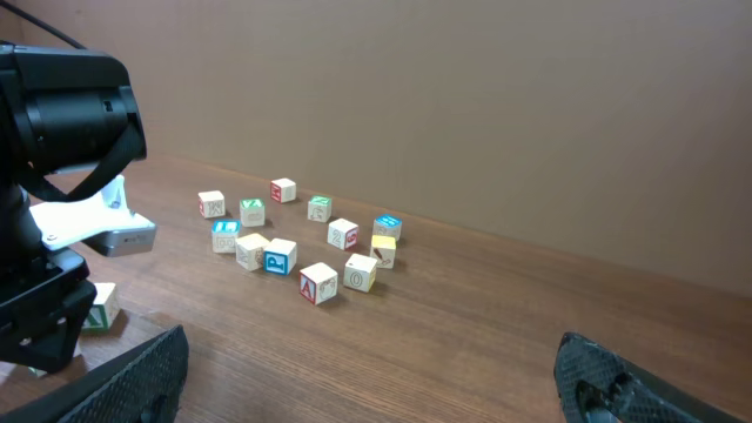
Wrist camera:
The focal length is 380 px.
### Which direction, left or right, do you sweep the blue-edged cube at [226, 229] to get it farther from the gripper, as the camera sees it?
Left.

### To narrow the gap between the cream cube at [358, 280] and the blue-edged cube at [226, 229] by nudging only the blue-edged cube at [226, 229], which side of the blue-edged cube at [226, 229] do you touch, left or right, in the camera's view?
Left.

